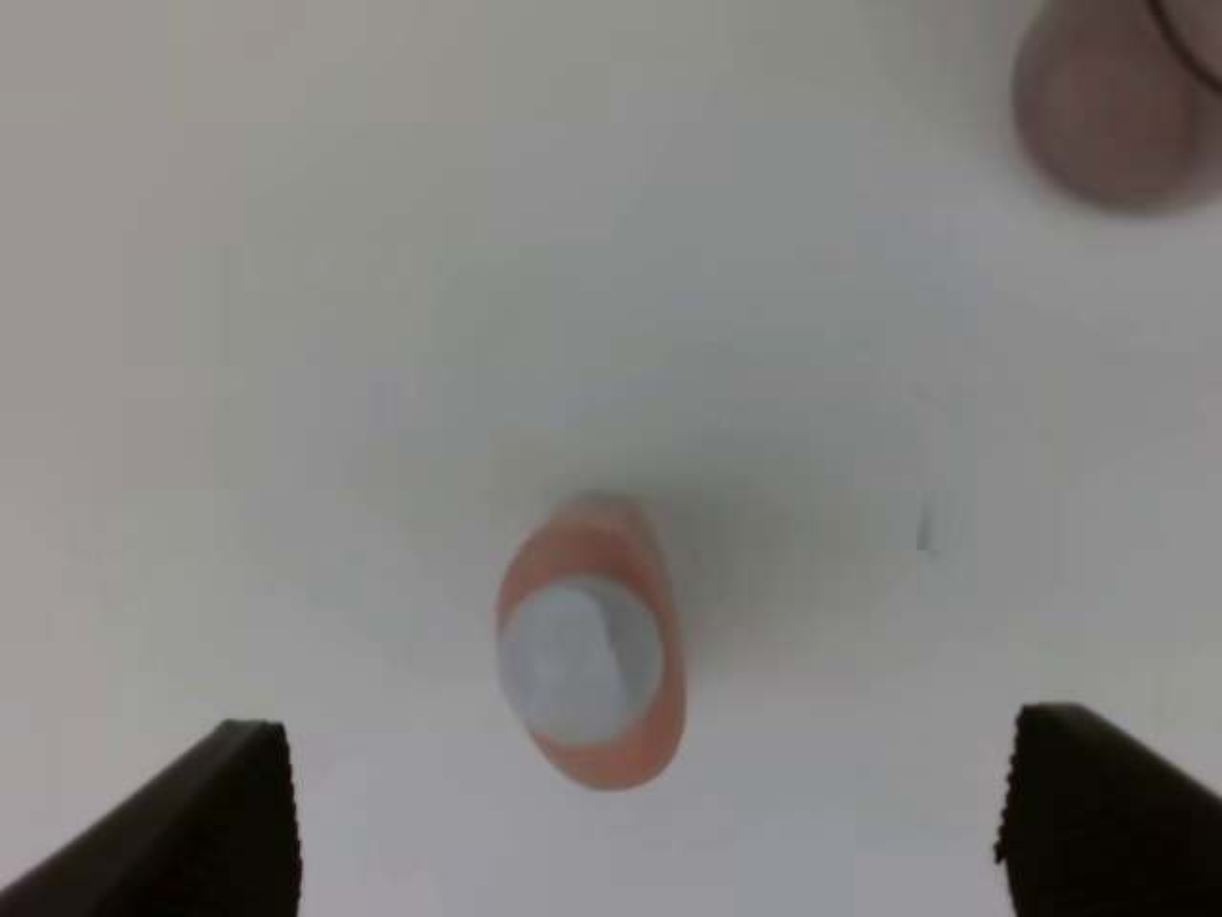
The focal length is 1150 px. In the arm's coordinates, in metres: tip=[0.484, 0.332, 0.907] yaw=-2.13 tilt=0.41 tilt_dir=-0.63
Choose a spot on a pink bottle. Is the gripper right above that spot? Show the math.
Pink bottle: at (587, 629)
Spot straight below the gripper: (627, 649)
Gap right in the image ≈ -0.006 m
Gap up in the image ≈ 0.004 m
Image right, in the arm's axes = (cos(yaw), sin(yaw)) = (cos(-2.13), sin(-2.13)) = (-0.531, -0.848)
Image up, in the arm's axes = (-sin(yaw), cos(yaw)) = (0.848, -0.531)
Move = gap right * image right + gap up * image up = -0.006 * (-0.531, -0.848) + 0.004 * (0.848, -0.531) = (0.007, 0.003) m
New position = tip + move = (0.484, 0.332) + (0.007, 0.003) = (0.491, 0.335) m
Length of the move = sqrt(0.007^2 + 0.003^2) = 0.008 m
Lined up (within 0.02 m)? 0.008 < 0.02, so yes
